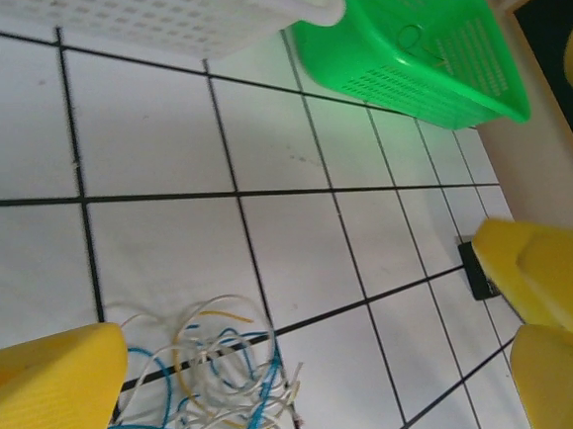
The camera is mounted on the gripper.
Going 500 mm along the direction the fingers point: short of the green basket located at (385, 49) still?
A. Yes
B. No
B. No
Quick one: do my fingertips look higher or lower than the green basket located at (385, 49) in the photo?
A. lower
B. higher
A. lower
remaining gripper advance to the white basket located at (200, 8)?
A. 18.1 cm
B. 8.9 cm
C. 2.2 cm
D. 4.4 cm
A. 18.1 cm
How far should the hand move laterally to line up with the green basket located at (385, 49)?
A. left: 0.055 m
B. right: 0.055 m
B. right: 0.055 m
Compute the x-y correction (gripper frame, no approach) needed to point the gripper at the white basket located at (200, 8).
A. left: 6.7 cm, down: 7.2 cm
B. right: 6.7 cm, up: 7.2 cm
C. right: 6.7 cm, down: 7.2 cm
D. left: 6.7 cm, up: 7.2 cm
D. left: 6.7 cm, up: 7.2 cm
